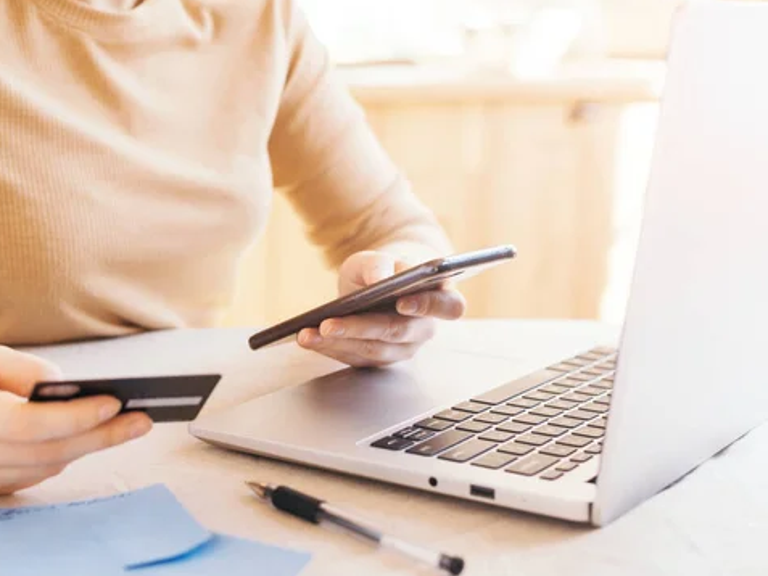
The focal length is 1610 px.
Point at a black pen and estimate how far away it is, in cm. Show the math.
Pixel: (348, 523)
Endpoints: (248, 483), (461, 570)
Span in pixels = √((461 − 248)² + (570 − 483)²) = 230 px
Real span ≈ 10.3 cm
Distance = focal length × real span ÷ span in pixels = 1610 × 10.3 ÷ 230 = 72.1 cm
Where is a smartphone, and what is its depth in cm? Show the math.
Pixel: (387, 290)
Endpoints: (248, 341), (512, 248)
Span in pixels = √((512 − 248)² + (341 − 248)²) = 280 px
Real span ≈ 14.2 cm
Distance = focal length × real span ÷ span in pixels = 1610 × 14.2 ÷ 280 = 81.7 cm
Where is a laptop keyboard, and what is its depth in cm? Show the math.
Pixel: (522, 422)
Endpoints: (371, 444), (609, 396)
Span in pixels = √((609 − 371)² + (444 − 396)²) = 243 px
Real span ≈ 12.3 cm
Distance = focal length × real span ÷ span in pixels = 1610 × 12.3 ÷ 243 = 81.5 cm
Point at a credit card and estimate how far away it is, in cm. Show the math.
Pixel: (139, 394)
Endpoints: (33, 391), (210, 396)
Span in pixels = √((210 − 33)² + (396 − 391)²) = 177 px
Real span ≈ 7.8 cm
Distance = focal length × real span ÷ span in pixels = 1610 × 7.8 ÷ 177 = 70.9 cm
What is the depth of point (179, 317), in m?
1.18
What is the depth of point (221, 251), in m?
1.19
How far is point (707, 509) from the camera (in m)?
0.74
